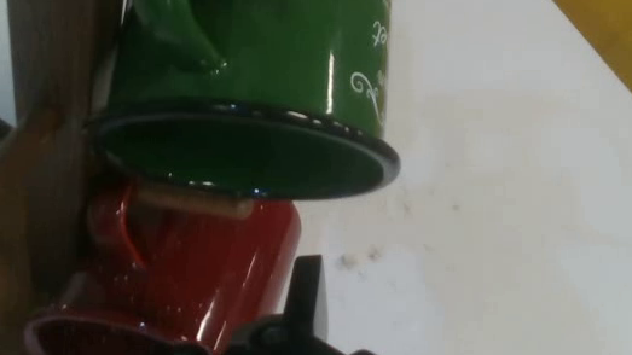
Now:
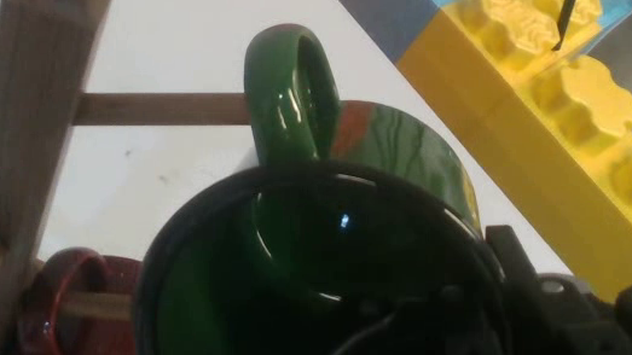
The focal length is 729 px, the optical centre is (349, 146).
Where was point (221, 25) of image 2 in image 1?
out of view
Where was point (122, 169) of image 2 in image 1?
hidden
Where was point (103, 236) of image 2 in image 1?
hidden
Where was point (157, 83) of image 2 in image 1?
out of view
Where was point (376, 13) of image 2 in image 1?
out of view
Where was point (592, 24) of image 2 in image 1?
out of view
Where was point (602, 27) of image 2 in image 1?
out of view
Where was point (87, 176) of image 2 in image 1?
hidden
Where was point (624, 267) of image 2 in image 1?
out of view
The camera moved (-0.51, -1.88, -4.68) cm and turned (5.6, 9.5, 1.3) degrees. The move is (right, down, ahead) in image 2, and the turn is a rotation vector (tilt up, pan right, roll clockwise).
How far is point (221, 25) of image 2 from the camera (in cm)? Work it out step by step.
Same point in image 1: out of view, so can't triangulate
Depth ≈ 63.1 cm
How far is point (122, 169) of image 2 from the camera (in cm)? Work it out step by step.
Same point in image 1: hidden, so can't triangulate
Depth ≈ 50.8 cm
